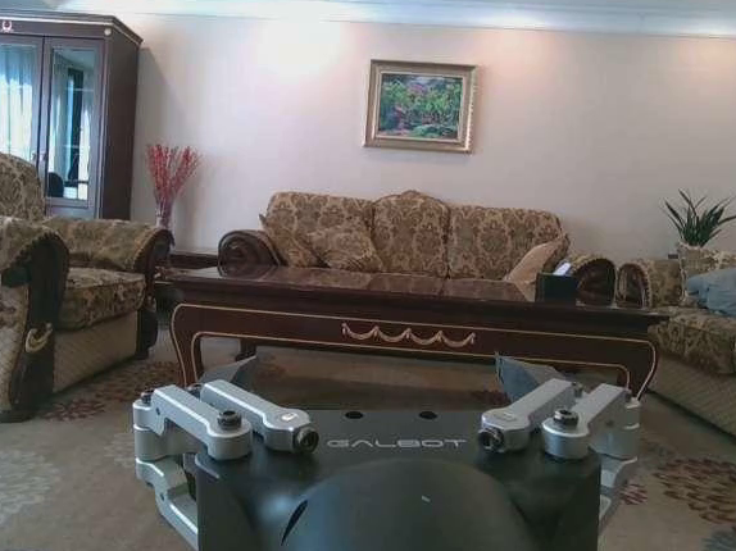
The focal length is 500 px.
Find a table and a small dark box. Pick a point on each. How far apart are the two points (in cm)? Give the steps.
Table: pixel (400, 313), depth ~ 171.2 cm
Small dark box: pixel (557, 288), depth ~ 185.1 cm
Gap across the image ~ 59.5 cm
Depth gap = 185.1 - 171.2 = 13.9 cm
Distance = sqrt(gap across the image**2 + depth gap**2) = sqrt(59.5**2 + 13.9**2) = 61.1 cm
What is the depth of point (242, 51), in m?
3.79
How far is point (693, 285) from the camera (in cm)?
221.0
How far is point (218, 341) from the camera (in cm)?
291.3
